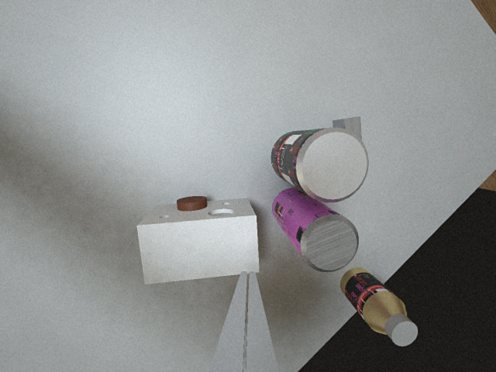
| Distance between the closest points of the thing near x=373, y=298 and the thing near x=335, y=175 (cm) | 14.9 |
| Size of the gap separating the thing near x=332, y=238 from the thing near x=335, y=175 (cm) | 0.7 |
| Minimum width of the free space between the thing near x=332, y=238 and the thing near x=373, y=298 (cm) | 10.3 |
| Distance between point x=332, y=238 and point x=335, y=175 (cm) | 5.4 |
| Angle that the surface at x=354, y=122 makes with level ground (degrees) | 0 |
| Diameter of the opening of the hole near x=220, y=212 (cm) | 2.8 |
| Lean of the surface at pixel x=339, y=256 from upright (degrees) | 90 |
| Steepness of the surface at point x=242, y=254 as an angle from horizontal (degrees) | 0 |
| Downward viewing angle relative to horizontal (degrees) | 78 |
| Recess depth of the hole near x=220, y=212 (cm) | 0.4 |
